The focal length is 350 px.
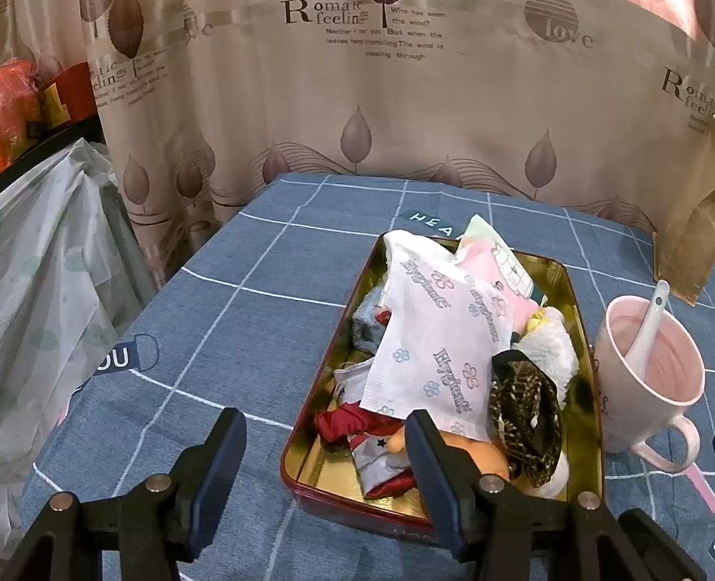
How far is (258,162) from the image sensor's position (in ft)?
1.837

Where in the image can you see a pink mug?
(651,378)

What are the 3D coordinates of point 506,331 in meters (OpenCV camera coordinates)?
(0.091, 0.023, 0.197)

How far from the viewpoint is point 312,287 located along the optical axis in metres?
0.333

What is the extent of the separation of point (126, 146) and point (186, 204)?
0.683 ft

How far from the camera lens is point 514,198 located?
477 millimetres

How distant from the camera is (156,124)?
485 millimetres

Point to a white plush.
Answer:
(551, 347)

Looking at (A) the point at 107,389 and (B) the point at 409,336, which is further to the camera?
(A) the point at 107,389

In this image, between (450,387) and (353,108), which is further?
(353,108)

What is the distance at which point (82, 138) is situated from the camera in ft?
1.627

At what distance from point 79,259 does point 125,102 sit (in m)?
0.304

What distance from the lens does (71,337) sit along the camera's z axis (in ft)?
1.586

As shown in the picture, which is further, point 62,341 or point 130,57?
point 62,341

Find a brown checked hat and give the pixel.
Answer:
[527, 411]

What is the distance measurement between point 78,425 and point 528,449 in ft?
1.028

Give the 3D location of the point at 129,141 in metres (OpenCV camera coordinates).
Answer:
(-0.358, -0.252, 0.438)

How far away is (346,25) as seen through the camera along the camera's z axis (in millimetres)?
378

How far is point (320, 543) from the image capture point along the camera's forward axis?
0.157 meters

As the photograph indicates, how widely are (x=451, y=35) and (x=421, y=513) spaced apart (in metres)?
0.511
